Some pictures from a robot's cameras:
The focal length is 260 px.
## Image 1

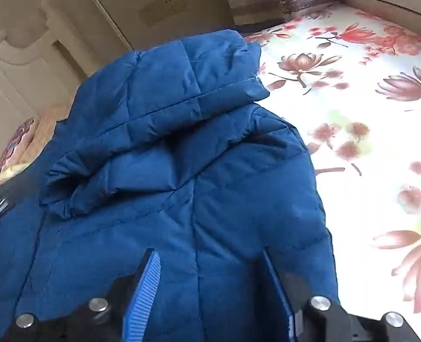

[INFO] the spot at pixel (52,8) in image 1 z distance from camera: 0.785 m
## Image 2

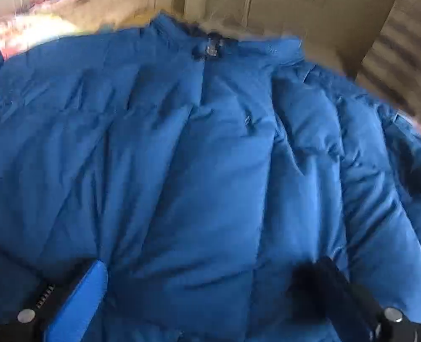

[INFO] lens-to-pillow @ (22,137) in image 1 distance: 0.903 m
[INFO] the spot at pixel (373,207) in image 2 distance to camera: 0.127 m
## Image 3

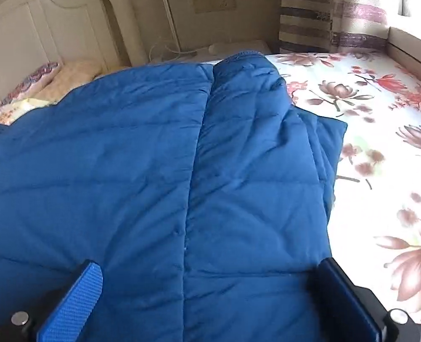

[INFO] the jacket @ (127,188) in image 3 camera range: 0.147 m
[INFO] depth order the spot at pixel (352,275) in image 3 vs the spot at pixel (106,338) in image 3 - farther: the spot at pixel (352,275) in image 3
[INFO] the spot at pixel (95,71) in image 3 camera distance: 1.061 m
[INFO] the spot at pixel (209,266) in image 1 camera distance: 0.127 m
